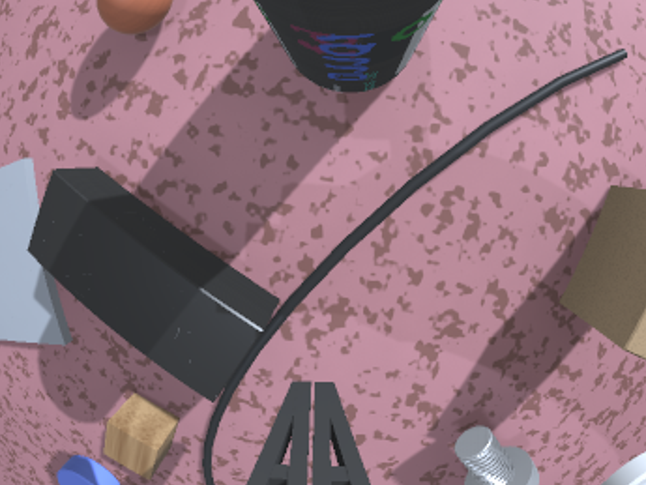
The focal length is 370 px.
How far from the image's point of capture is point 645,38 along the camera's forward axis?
11.7cm

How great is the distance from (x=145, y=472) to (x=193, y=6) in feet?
0.75

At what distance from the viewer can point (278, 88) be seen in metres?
0.14

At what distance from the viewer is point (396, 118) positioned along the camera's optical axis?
13.9 cm

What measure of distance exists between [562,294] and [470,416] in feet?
0.24

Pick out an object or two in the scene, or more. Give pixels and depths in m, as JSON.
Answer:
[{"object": "box", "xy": [643, 268], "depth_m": 0.101}, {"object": "block", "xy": [148, 279], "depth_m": 0.126}, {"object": "bolt", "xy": [495, 472], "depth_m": 0.139}]

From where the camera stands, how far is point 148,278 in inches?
4.94

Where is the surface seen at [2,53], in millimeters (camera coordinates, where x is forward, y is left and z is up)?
(143, 194, 111)

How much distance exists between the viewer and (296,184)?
0.15 m

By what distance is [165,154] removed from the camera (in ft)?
0.49

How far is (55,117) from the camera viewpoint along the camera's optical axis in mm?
149

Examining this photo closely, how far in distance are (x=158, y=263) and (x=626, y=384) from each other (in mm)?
250

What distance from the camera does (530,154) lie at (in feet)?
0.45

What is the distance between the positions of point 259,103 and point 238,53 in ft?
0.08

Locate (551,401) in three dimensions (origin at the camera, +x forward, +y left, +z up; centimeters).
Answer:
(16.0, -12.1, -8.6)
